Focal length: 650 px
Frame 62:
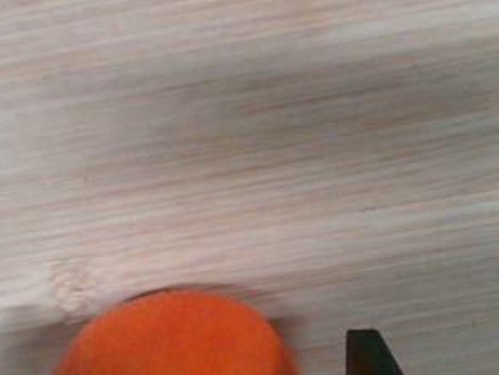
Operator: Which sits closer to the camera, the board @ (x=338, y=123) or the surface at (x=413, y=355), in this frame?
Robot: The board @ (x=338, y=123) is nearer the lens.
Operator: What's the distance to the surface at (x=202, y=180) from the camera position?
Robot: About 15.7 cm from the camera.
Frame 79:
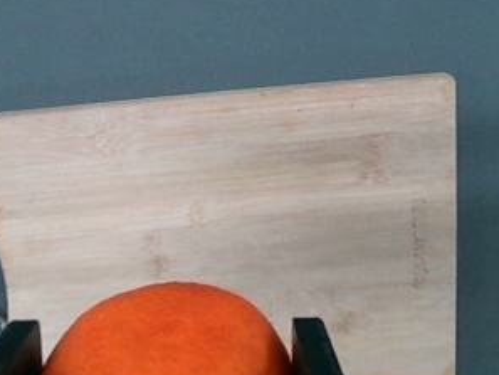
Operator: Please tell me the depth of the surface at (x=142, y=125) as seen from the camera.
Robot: That's 43.8 cm.
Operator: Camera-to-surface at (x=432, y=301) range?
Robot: Close to 49.2 cm.
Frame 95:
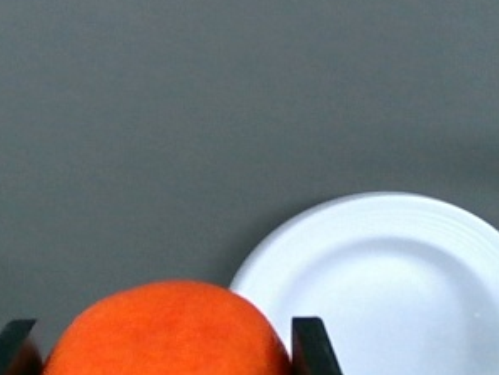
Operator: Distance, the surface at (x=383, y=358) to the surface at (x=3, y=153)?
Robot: Around 30.4 cm.
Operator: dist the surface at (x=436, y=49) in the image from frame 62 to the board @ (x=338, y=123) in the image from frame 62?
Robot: 2.8 cm or so.
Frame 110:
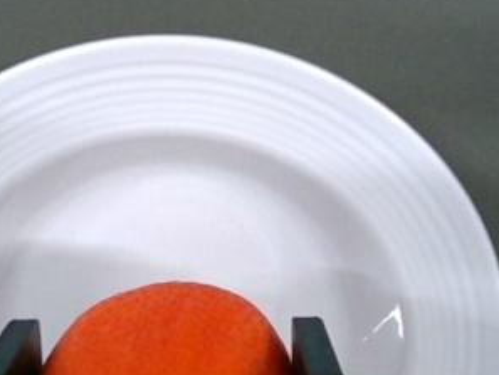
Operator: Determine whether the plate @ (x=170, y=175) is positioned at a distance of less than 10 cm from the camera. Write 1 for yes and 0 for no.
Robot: 0
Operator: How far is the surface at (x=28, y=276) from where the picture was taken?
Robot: It's roughly 23.3 cm from the lens.
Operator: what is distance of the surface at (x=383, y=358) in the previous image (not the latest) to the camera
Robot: That's 47.6 cm.
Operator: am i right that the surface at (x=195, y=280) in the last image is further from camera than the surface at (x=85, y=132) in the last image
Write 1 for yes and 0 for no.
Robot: 1
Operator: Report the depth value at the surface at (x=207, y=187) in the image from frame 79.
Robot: The depth is 45.4 cm.
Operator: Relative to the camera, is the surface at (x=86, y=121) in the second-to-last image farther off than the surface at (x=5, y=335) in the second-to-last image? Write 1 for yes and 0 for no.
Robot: 1
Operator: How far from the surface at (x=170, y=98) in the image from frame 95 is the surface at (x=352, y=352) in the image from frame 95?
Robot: Around 21.9 cm.
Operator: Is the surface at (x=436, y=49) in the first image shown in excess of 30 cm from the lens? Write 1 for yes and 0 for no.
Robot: 0
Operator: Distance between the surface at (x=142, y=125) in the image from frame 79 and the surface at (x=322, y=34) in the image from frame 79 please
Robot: Best guess: 13.6 cm.
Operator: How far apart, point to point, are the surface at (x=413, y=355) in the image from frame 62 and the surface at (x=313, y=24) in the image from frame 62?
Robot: About 9.1 cm apart.
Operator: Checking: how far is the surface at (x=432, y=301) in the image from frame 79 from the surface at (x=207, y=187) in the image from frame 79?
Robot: 18.6 cm or so.
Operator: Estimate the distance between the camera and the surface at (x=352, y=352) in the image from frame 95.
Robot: I'd say 47.4 cm.
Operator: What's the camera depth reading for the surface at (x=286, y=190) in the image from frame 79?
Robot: I'd say 45.7 cm.
